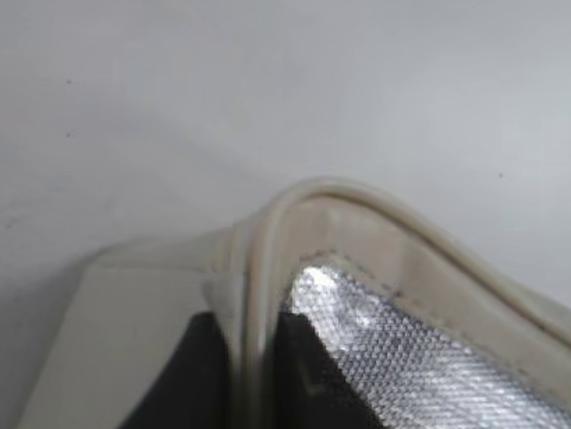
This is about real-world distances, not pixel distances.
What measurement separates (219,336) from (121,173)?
15.9cm

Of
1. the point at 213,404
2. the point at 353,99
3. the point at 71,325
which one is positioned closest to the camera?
the point at 213,404

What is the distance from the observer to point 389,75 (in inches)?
11.86

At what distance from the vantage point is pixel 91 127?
0.253 metres

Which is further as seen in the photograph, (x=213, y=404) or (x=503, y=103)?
(x=503, y=103)

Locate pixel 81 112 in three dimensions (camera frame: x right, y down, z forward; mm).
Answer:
(-77, -39, 252)

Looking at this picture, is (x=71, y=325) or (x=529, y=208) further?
(x=529, y=208)

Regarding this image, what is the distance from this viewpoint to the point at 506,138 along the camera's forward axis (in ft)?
1.048

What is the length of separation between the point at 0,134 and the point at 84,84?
3.6 centimetres

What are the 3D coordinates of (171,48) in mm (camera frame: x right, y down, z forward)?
(-45, -66, 267)

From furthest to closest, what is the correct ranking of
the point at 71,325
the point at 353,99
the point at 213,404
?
the point at 353,99 > the point at 71,325 > the point at 213,404

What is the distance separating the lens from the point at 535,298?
1.005 feet

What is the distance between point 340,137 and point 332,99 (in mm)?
16

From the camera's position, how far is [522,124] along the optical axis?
1.062ft

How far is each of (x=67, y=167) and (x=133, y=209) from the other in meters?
0.029

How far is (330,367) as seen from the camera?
0.099 metres

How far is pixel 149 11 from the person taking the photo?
26.5 centimetres

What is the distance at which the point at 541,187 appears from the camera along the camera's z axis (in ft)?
1.060

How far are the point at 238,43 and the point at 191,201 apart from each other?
0.225 feet

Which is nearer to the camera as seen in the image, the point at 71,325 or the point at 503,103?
the point at 71,325

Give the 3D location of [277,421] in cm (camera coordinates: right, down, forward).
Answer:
(-0.1, 3.0, 10.2)

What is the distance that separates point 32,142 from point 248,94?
0.087 m

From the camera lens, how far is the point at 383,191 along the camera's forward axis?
11.40 inches
